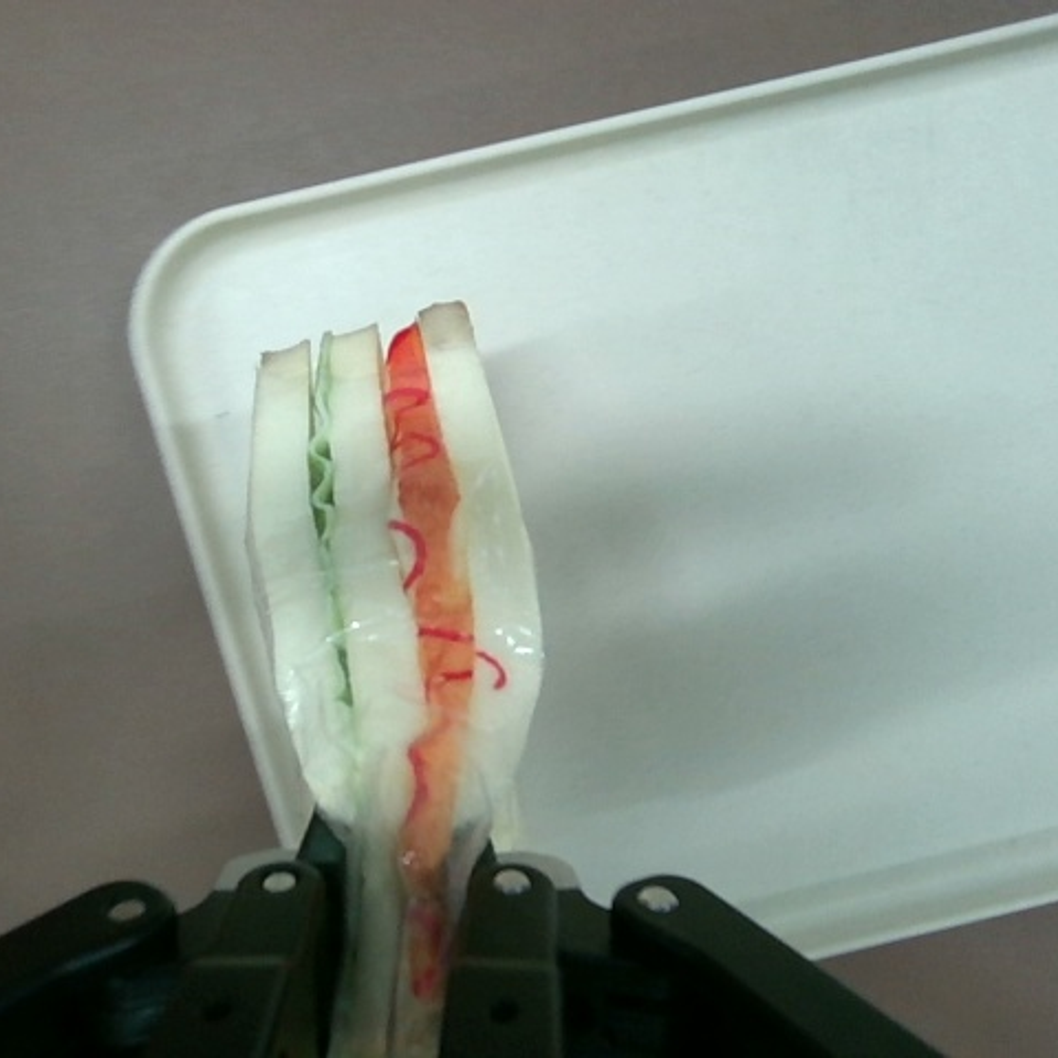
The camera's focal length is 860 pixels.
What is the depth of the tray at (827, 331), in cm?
27.5
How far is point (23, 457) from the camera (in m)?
0.248
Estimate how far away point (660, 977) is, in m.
0.100
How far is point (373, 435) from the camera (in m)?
0.142
